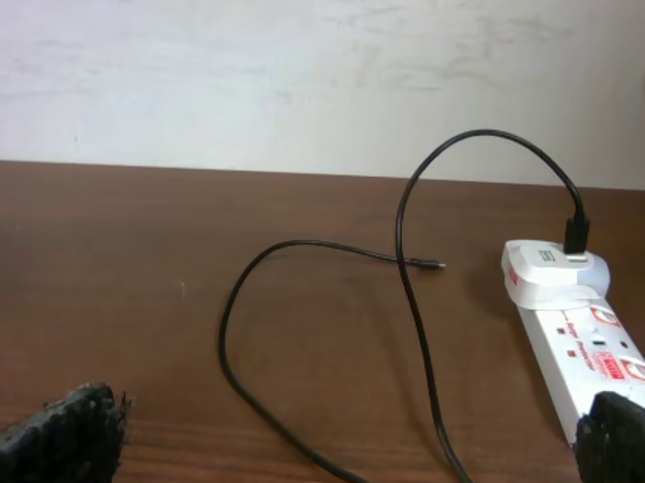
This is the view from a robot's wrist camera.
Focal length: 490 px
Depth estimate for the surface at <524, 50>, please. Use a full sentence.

The surface at <524, 50> lies at roughly 532 millimetres from the camera.

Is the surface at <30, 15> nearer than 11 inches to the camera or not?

No

